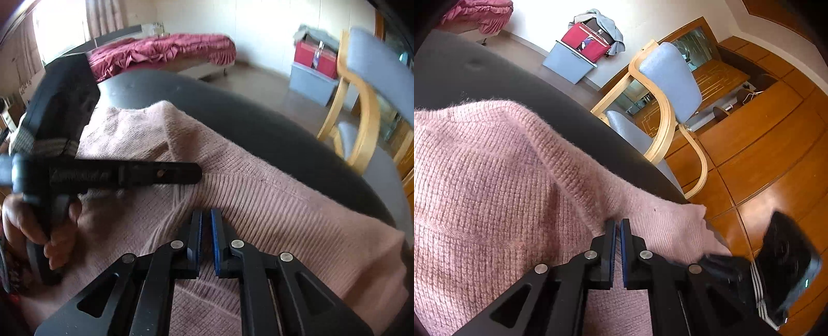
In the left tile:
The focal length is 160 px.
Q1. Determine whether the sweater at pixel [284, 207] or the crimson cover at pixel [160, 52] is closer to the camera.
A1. the sweater

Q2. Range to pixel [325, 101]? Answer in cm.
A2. 130.6 cm

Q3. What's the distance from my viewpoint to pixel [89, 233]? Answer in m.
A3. 0.134 m

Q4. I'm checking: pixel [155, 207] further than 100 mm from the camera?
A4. yes

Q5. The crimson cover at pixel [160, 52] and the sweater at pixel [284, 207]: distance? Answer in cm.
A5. 116.4 cm

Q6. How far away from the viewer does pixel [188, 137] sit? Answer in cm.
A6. 18.3 cm

